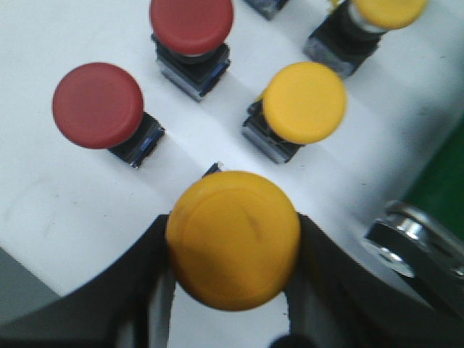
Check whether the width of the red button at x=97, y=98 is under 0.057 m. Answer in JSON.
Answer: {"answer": true}
